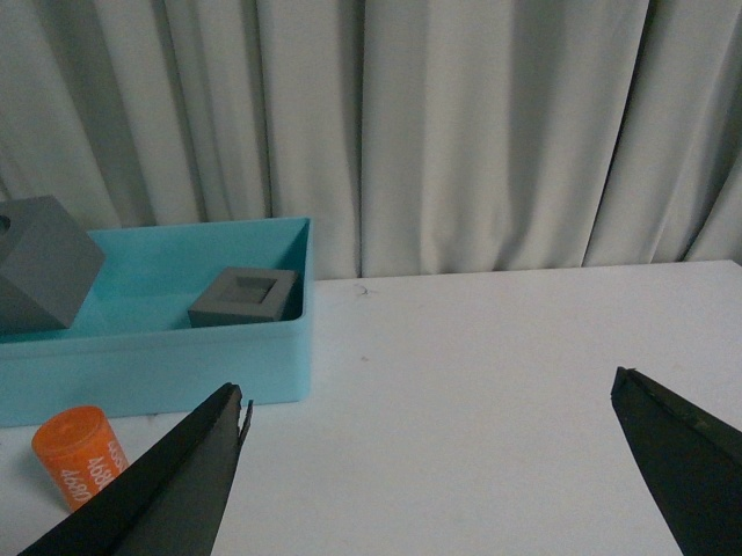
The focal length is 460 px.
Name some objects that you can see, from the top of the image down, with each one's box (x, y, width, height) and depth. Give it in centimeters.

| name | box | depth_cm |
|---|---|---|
| gray curtain | [0, 0, 742, 278] | 53.6 |
| dark gray block | [0, 196, 104, 138] | 43.7 |
| dark gray block | [188, 268, 110, 59] | 48.7 |
| orange pill bottle | [31, 405, 98, 106] | 31.2 |

